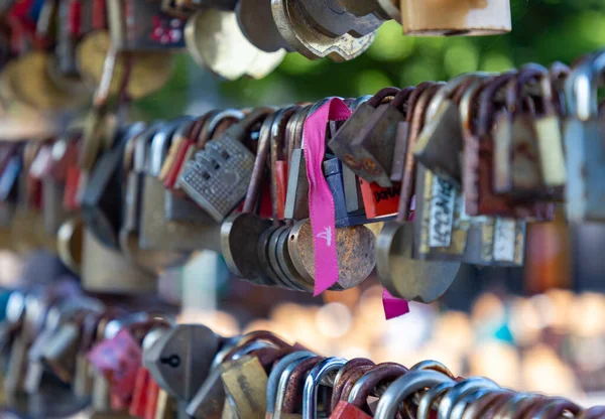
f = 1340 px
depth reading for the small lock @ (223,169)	78.2 centimeters
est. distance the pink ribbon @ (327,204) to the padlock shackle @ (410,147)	7.7 centimeters
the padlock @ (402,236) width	4.1 centimeters
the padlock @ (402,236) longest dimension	10.2 centimeters
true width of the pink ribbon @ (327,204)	1.3 centimeters
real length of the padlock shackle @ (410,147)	6.8 centimeters
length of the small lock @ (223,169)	6.8 centimeters
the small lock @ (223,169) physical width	3.5 centimeters
